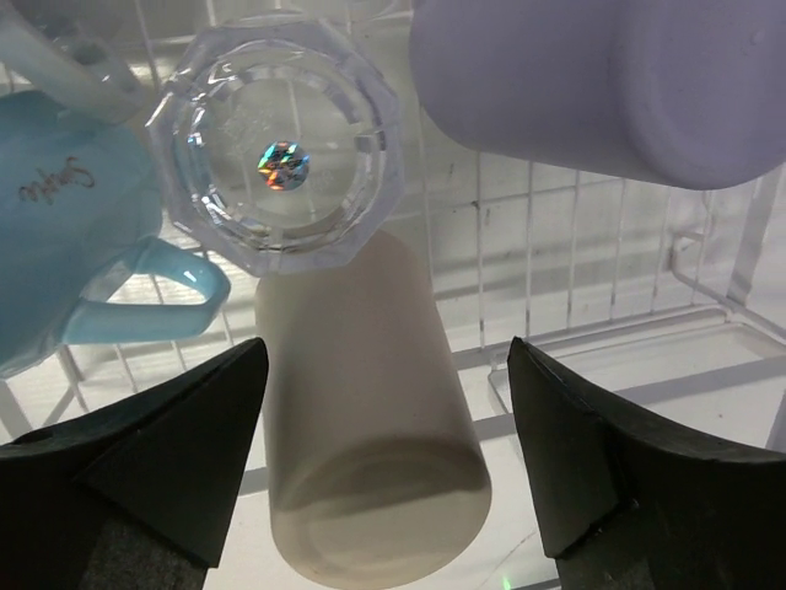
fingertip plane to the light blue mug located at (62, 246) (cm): 0.8
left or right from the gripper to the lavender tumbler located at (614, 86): right
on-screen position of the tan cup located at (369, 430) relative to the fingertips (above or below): below
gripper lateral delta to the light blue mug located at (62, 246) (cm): left: 8.5
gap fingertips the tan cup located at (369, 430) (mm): 33
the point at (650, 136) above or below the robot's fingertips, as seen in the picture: above
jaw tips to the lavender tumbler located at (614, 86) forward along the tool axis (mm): 7
